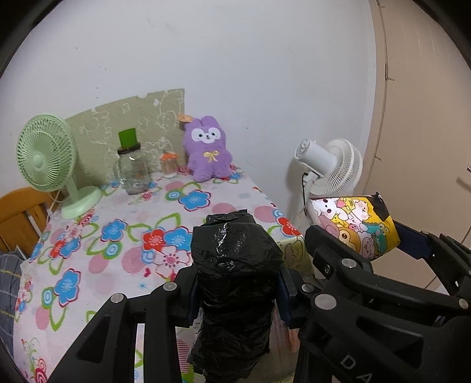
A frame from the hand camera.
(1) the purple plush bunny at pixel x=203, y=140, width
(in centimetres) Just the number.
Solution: 11.7
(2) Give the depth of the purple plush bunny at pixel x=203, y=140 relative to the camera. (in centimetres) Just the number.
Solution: 50.4
